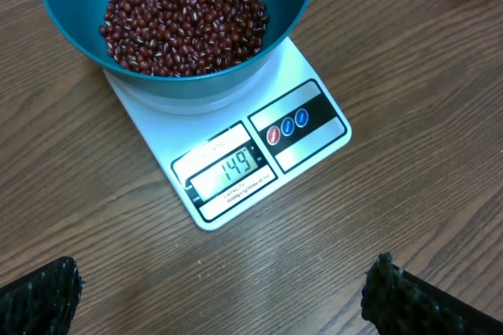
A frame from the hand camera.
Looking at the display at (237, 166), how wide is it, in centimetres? 2.1 centimetres
